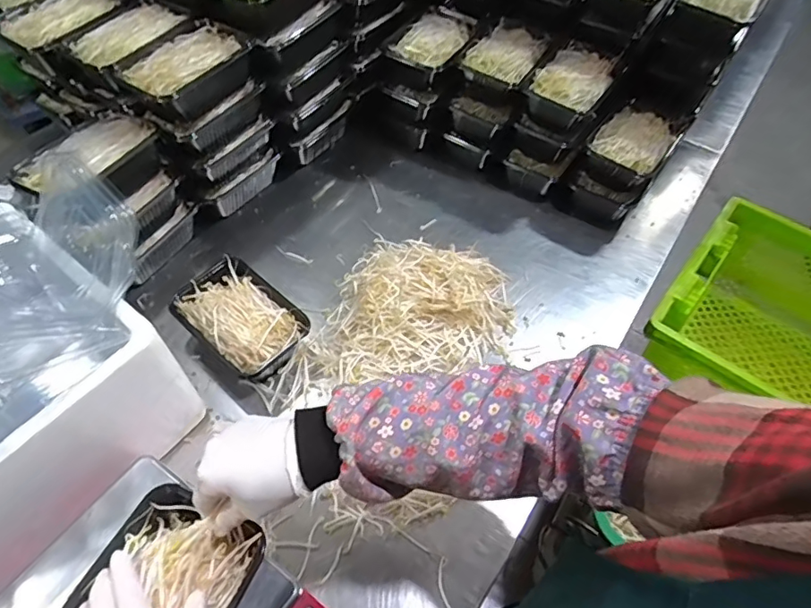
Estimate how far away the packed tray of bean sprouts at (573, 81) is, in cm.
85.7
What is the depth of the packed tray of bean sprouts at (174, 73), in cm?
76.1
